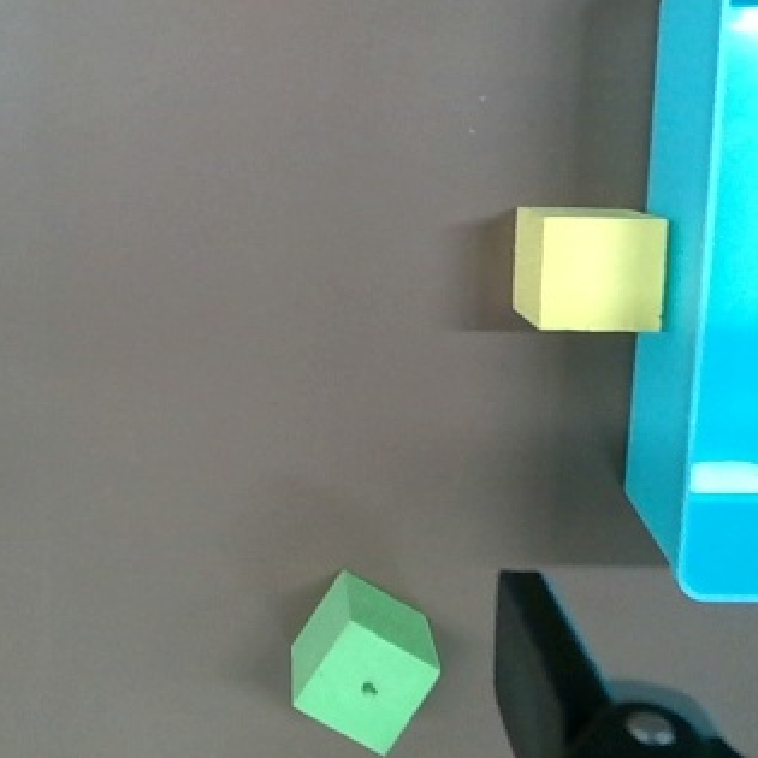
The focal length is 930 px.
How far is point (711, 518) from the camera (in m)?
0.522
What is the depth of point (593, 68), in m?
0.519
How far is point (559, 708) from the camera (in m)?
0.113
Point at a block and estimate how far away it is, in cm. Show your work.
Location: (364, 655)
Opposite edges: (329, 725), (400, 601)
Size in the image = sqrt((400 - 329)^2 + (725 - 601)^2) = 143 px
Actual size: about 7.8 cm
Distance from the camera = focal length * actual size / size in the image = 930 * 7.8 / 143 = 50.7 cm
